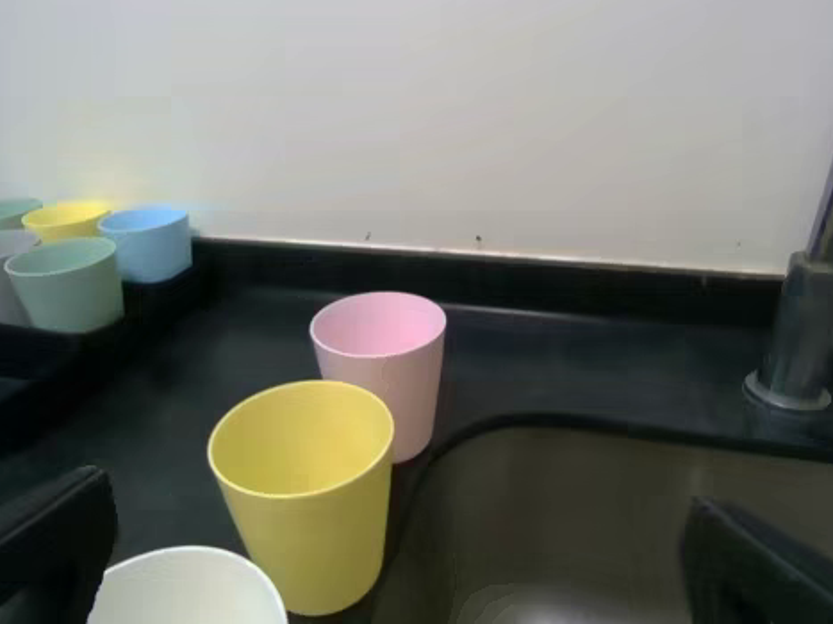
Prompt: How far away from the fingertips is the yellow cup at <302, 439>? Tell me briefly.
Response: Around 204 millimetres, I'd say.

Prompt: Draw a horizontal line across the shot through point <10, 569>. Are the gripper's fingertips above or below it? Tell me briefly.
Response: The gripper's fingertips appear above point <10, 569> in the shot.

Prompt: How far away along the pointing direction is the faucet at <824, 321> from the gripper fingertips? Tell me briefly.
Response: 248 millimetres forward.

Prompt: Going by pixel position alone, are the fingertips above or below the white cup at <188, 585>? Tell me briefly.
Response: The fingertips appear above the white cup at <188, 585> in the image.

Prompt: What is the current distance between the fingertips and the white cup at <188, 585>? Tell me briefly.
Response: 186 millimetres in a straight line.

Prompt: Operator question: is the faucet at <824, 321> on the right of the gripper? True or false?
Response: True

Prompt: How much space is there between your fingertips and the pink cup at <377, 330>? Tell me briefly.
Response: Looks like 282 millimetres.

